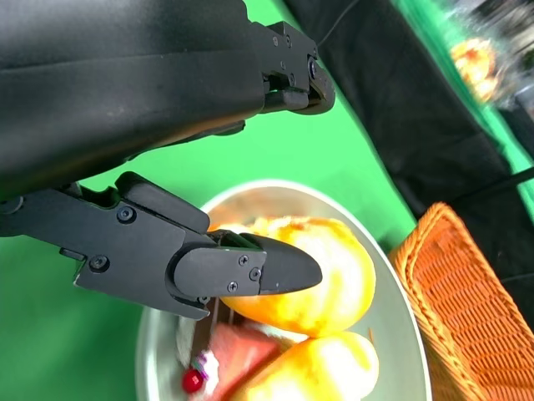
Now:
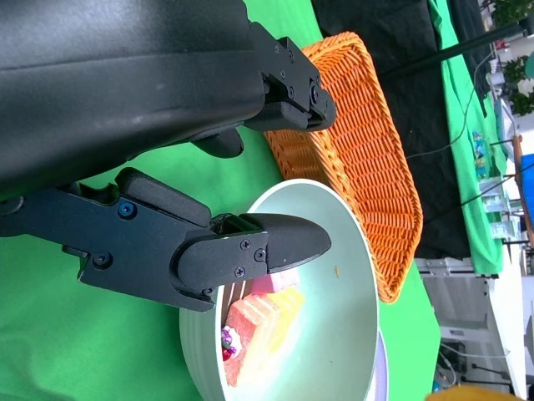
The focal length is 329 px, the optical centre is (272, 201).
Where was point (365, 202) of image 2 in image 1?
[485, 373]
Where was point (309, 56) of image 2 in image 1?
[411, 255]
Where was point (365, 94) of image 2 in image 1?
[462, 257]
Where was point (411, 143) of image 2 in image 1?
[504, 266]
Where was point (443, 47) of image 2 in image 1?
[514, 171]
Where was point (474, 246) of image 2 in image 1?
out of view
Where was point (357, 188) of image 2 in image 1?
[471, 357]
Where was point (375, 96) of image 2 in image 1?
[474, 258]
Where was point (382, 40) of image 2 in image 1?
[446, 170]
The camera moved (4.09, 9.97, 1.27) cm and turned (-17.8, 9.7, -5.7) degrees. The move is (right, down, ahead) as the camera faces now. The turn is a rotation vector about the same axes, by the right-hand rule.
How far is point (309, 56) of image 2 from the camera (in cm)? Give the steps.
Match in image 1: (411, 255)
Lens distortion: small
With the camera's turn undone = (411, 255) rotated by (17.8, -9.7, 5.7) degrees = (348, 162)
Disparity in y = 162 - 56 = 106 px
Pixels from centre = 162 - 201 = -39 px
Depth = (focal length * move down - pixels from centre * move ahead) / disparity = (329 * 9.97 - (-39) * 1.27) / 106 = (3280.13 - (-49.53)) / 106 = 3329.66 / 106 = 31.4 cm
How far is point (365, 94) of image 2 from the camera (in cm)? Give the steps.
Match in image 1: (462, 257)
Lens distortion: small
With the camera's turn undone = (462, 257) rotated by (17.8, -9.7, 5.7) degrees = (391, 168)
Disparity in y = 168 - 94 = 74 px
Pixels from centre = 168 - 201 = -33 px
Depth = (focal length * move down - pixels from centre * move ahead) / disparity = (329 * 9.97 - (-33) * 1.27) / 74 = (3280.13 - (-41.91)) / 74 = 3322.04 / 74 = 44.9 cm
